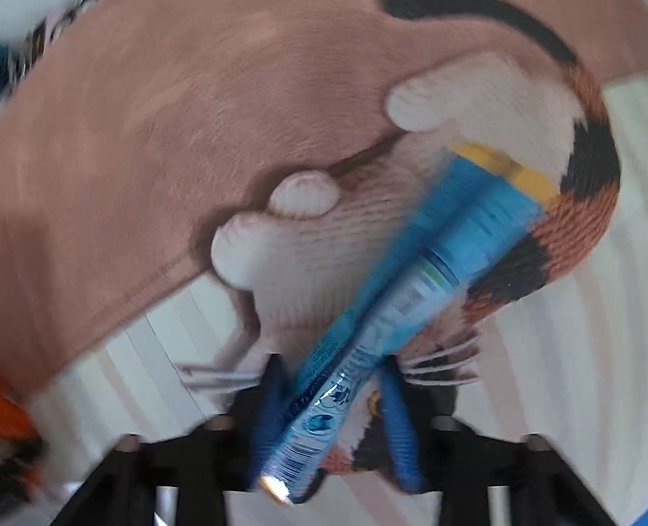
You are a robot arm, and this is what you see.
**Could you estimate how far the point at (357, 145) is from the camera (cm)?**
11.5 centimeters

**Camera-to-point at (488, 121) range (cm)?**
11.0 centimeters

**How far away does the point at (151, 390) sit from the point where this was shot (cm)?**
12.8 centimeters

